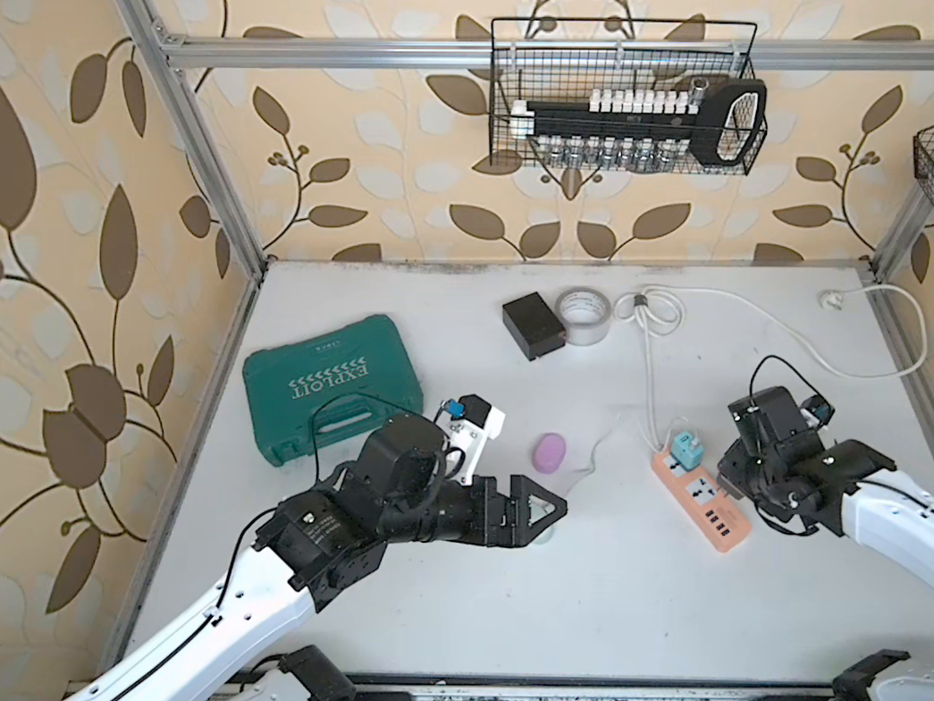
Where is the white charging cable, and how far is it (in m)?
(626, 428), 0.998 m
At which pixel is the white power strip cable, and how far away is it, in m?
(829, 300), 1.145 m
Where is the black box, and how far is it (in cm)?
(539, 331), 107.9 cm
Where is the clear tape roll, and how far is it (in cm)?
(585, 313), 114.8 cm
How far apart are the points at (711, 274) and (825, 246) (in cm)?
22.0
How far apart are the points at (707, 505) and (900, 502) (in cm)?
36.7
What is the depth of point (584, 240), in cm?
122.3
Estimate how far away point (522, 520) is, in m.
0.619
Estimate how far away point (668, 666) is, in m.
0.808
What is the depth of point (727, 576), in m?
0.883
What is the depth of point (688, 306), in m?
1.160
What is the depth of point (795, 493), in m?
0.613
